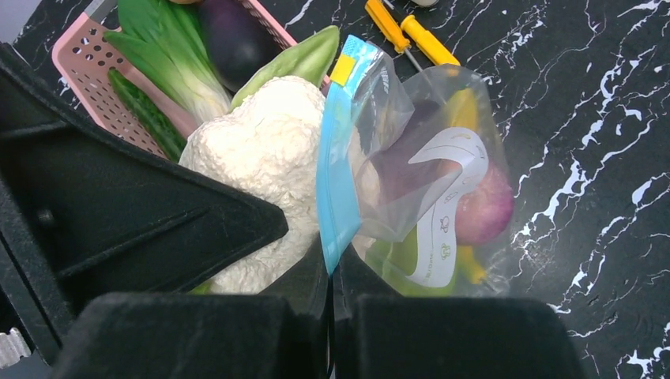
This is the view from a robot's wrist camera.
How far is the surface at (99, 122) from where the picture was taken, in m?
0.360 m.
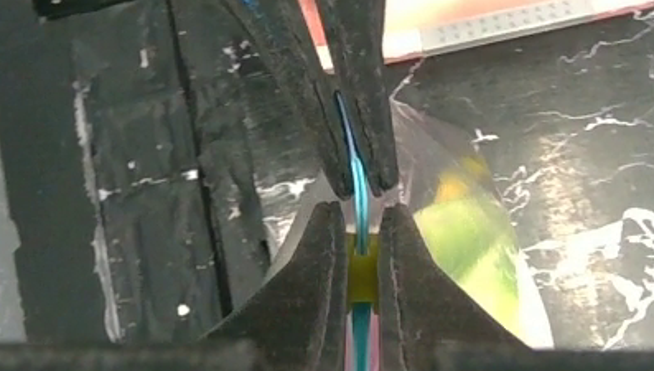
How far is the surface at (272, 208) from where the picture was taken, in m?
0.415 m.
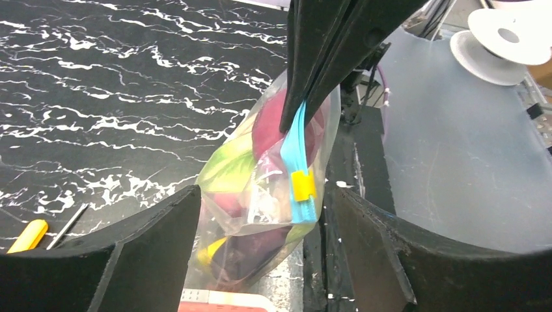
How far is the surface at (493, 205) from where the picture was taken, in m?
0.486 m.
